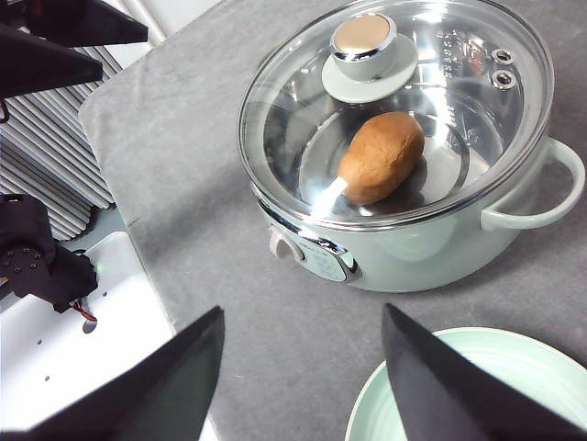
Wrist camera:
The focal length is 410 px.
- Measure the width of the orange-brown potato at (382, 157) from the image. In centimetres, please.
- 5.7 centimetres
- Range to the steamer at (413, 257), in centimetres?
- 29.9 centimetres
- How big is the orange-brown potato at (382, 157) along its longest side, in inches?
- 3.5 inches
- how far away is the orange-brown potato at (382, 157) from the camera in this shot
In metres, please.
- 0.344 metres
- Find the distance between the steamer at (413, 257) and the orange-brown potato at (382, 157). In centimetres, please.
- 9.1 centimetres
